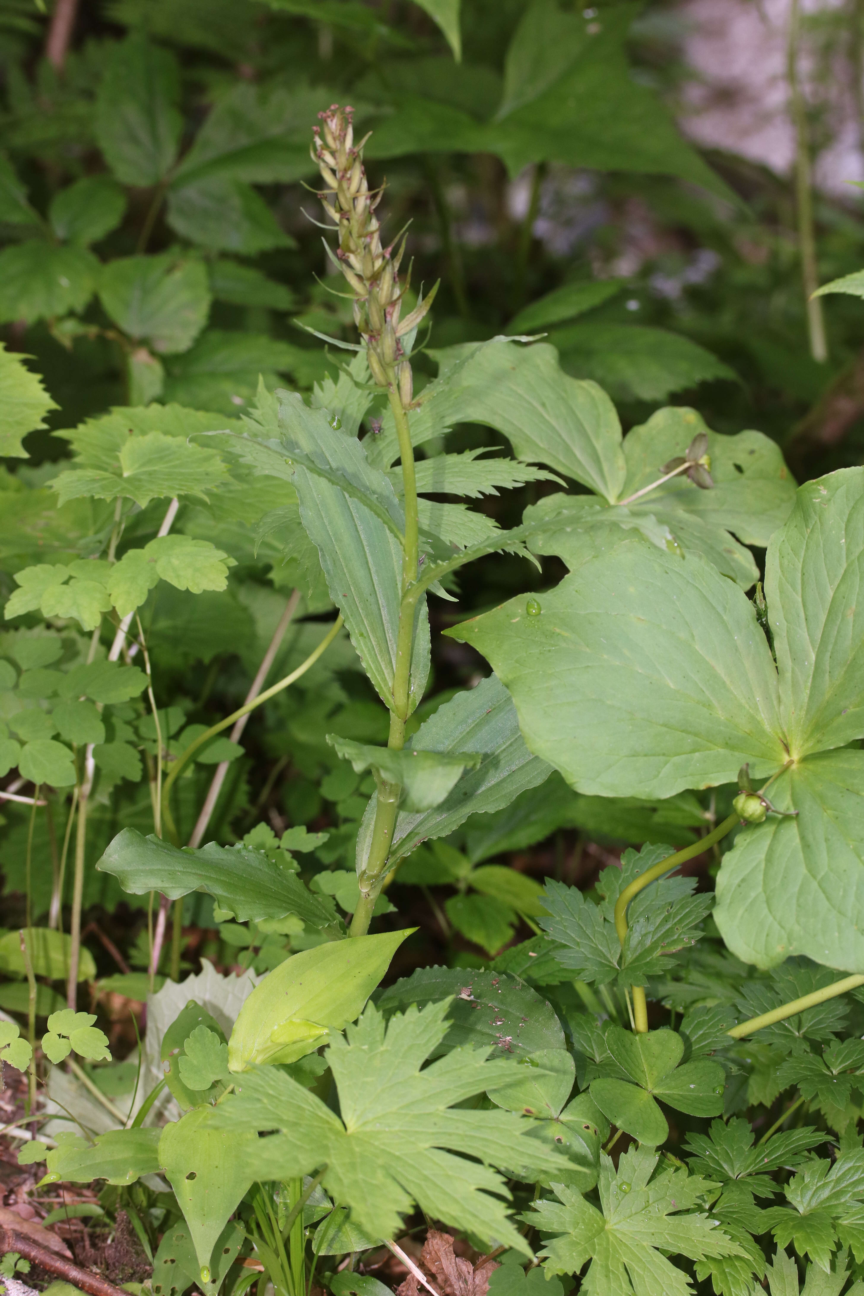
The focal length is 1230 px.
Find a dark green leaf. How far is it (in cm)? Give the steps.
Location: (215, 877)
Opposite edges: (106, 852), (334, 909)
Apparent size = sqrt((334 - 106)^2 + (909 - 852)^2) = 235 px
True size: about 7.6 cm
Depth = focal length * true size / apparent size = 1230 * 7.6 / 235 = 39.8 cm
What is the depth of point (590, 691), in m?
0.385
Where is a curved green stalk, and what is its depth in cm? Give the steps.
Location: (232, 719)
Opposite edges: (162, 818), (341, 618)
Apparent size = sqrt((341 - 162)^2 + (818 - 618)^2) = 268 px
True size: about 10.6 cm
Depth = focal length * true size / apparent size = 1230 * 10.6 / 268 = 48.6 cm
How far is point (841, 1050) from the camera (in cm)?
42.4
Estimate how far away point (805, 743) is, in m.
0.397
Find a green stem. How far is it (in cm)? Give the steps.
Location: (401, 677)
Opposite edges: (366, 933), (393, 373)
Apparent size = sqrt((393 - 366)^2 + (933 - 373)^2) = 561 px
True size: about 17.9 cm
Depth = focal length * true size / apparent size = 1230 * 17.9 / 561 = 39.2 cm
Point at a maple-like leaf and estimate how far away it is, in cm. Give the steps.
Location: (395, 1129)
Opposite edges: (232, 1095), (590, 1163)
Apparent size = sqrt((590 - 232)^2 + (1163 - 1095)^2) = 364 px
True size: about 10.2 cm
Depth = focal length * true size / apparent size = 1230 * 10.2 / 364 = 34.5 cm
